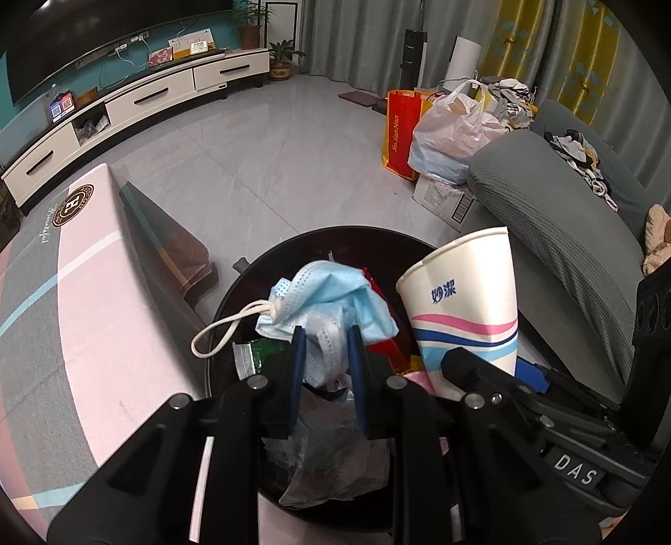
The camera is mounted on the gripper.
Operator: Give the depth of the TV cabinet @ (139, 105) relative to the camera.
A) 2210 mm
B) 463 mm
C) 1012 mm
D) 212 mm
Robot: C
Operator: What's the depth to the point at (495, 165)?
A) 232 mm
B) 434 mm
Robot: B
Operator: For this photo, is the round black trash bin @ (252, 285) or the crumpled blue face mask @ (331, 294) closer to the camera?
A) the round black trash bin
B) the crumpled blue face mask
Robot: B
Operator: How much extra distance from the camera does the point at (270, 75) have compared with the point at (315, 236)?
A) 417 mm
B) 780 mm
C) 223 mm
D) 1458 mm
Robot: D
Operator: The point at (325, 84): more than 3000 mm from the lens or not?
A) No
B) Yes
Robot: A
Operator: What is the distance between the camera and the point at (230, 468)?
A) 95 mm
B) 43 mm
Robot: B
